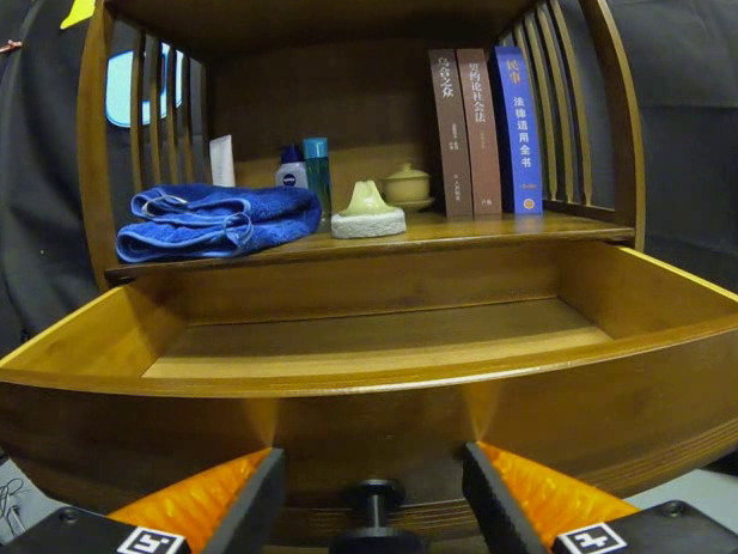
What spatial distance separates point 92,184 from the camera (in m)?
0.309

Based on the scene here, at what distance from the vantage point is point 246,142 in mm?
632

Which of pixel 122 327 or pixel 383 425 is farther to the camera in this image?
pixel 122 327

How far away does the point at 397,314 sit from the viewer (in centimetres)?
45.6

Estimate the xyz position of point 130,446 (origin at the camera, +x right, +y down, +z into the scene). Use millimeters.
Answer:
(-105, 83, 132)

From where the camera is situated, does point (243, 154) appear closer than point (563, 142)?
No

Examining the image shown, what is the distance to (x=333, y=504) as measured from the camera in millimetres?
137

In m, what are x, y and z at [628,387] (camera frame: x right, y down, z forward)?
(0.105, 0.050, 0.128)

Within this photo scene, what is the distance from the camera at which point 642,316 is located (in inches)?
11.14

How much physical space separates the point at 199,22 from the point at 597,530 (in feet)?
2.172

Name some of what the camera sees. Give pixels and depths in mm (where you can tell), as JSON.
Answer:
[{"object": "folded blue towel", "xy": [217, 220]}, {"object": "countertop", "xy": [438, 232], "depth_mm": 360}, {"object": "black round knob", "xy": [374, 527]}]

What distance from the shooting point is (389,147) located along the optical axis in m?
0.631

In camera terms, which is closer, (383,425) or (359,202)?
(383,425)

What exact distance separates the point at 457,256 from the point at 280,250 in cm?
20.0

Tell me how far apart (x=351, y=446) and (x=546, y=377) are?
7.6cm

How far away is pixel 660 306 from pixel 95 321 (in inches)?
18.87

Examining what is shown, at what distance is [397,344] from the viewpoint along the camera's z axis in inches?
15.16

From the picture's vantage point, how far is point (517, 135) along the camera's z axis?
0.452 m
